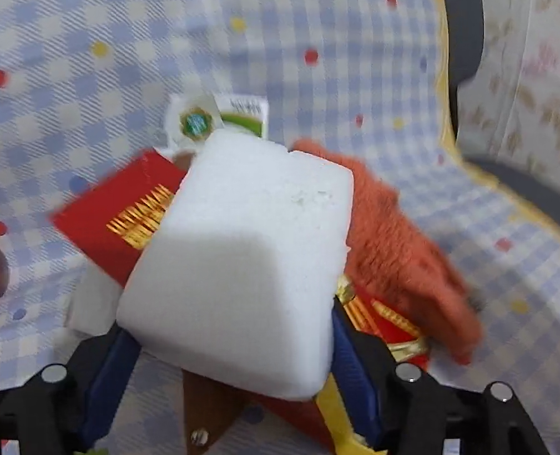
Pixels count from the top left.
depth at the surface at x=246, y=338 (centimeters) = 9.4
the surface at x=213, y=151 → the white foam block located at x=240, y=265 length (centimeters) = 5.5
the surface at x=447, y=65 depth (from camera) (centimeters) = 35.5
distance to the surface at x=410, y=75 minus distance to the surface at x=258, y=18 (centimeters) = 10.2
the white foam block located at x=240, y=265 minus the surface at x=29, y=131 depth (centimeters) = -6.7
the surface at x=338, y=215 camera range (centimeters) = 13.3
